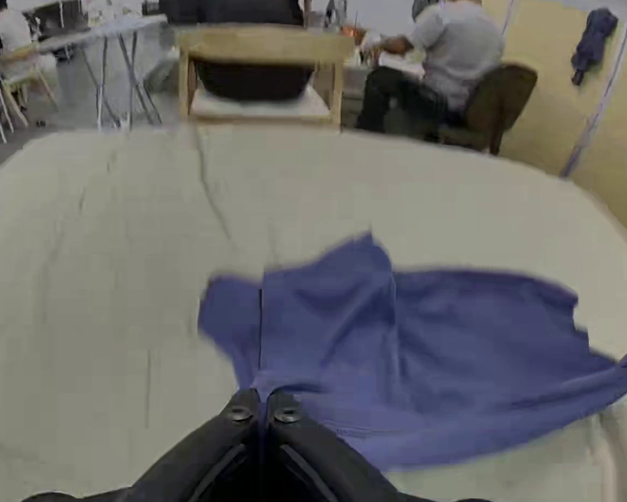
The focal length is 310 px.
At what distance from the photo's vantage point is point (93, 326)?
25.9 cm

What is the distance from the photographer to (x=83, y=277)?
298mm

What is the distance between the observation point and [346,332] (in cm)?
31.0

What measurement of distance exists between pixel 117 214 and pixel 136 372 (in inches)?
9.92

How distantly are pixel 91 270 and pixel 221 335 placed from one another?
188 millimetres

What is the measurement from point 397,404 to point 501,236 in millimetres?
416

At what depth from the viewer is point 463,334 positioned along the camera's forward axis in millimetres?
334

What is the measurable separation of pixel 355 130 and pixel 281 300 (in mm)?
1667

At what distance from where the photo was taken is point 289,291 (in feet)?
1.111

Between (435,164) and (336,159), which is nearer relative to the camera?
(336,159)

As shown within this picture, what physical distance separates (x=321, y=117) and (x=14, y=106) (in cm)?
251.6

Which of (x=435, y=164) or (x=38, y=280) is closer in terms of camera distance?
(x=38, y=280)

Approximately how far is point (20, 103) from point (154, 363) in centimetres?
309.6

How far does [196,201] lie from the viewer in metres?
0.436

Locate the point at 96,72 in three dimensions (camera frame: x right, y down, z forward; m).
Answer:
(-1.024, -0.895, 1.089)

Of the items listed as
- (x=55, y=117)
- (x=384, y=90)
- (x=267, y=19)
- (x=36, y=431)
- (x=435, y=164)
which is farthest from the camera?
(x=55, y=117)

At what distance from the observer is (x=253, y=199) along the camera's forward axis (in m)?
0.463

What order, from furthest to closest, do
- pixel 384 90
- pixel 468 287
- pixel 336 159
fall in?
1. pixel 384 90
2. pixel 336 159
3. pixel 468 287

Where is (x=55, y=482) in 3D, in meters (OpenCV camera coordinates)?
(-0.207, 0.198, 0.145)

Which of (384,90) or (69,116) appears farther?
(69,116)

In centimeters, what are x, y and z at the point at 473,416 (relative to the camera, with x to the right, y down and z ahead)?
(16.9, 16.4, 26.3)

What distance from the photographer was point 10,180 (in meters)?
0.398

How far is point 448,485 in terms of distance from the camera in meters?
0.218
